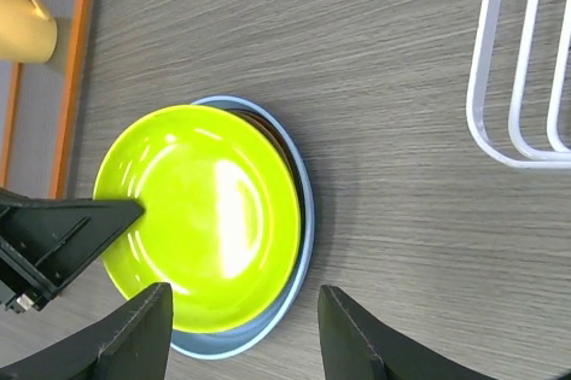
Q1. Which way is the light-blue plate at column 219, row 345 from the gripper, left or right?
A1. Looks like left.

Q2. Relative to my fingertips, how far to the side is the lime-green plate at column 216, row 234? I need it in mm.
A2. That's 22 millimeters to the left.

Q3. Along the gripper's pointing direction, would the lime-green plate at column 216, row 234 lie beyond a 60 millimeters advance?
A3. Yes

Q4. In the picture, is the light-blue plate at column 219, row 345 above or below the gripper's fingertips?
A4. In the picture, the light-blue plate at column 219, row 345 is below the gripper's fingertips.

